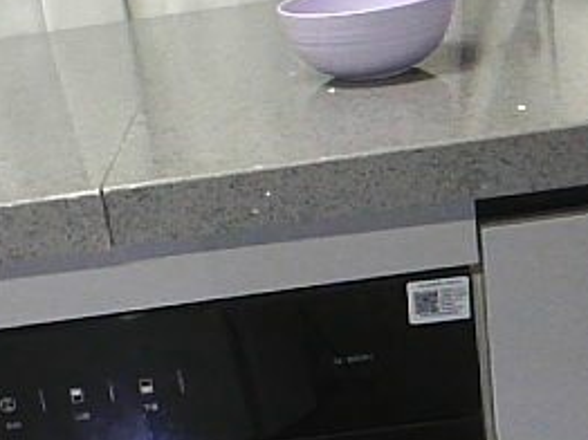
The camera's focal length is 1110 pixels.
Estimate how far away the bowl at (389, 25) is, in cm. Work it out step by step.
Actual span ≈ 11.5 cm
Edge pixels: (293, 45), (451, 13)
Span in pixels = √((451 - 293)² + (45 - 13)²) = 161 px
Distance from the camera = focal length × actual span / span in pixels = 1110 × 11.5 / 161 = 79.3 cm
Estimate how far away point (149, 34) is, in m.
1.15
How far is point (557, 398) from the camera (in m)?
0.74
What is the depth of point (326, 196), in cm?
67.2
